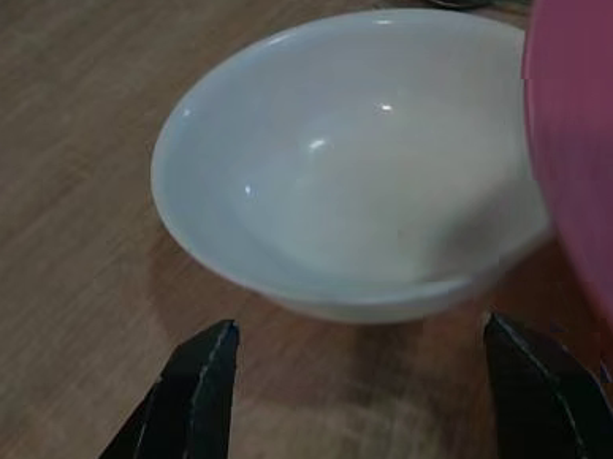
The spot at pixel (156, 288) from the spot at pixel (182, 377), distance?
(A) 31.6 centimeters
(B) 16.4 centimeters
B
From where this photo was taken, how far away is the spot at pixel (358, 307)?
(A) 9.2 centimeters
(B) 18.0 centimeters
B
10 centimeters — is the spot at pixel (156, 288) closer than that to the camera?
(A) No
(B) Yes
A
